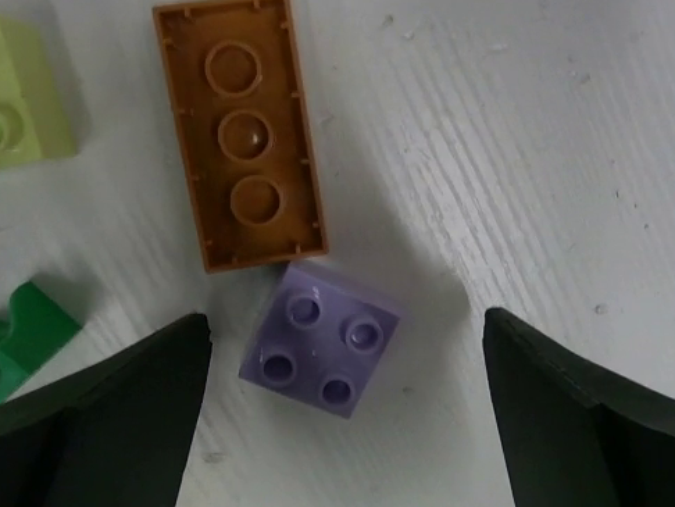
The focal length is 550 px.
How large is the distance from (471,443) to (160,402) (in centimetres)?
9.9

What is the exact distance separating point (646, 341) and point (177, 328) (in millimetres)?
140

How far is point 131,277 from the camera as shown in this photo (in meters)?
0.150

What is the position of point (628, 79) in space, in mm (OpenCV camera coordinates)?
(82, -49, 150)

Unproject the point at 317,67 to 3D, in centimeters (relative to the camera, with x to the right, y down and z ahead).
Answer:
(-0.5, -4.8, 14.3)

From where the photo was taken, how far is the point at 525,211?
155mm

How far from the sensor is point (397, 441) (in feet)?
0.546

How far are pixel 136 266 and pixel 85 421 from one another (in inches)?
2.73

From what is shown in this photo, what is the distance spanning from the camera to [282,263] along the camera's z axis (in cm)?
15.2

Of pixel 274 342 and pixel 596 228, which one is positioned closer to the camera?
pixel 274 342

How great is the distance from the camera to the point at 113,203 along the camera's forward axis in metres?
0.146

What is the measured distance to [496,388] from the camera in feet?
0.430

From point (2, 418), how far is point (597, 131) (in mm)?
153

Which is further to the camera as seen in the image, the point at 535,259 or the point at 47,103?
the point at 535,259

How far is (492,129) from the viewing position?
15.0 cm

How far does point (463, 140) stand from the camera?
0.150 m

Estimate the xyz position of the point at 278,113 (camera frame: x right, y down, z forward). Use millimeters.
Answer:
(-14, -35, 136)

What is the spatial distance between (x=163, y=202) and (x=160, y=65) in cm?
3.4

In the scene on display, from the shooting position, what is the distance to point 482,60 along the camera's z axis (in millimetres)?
146

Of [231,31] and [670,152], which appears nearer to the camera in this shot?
[231,31]
